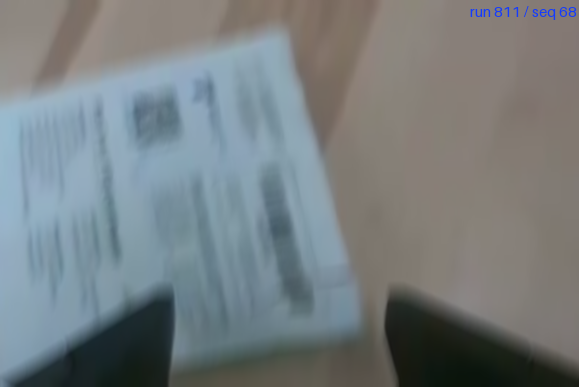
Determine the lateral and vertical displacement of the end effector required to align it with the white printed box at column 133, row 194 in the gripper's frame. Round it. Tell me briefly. Just 4 centimetres left and 2 centimetres up.
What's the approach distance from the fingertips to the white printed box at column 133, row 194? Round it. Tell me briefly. Close to 2 centimetres.
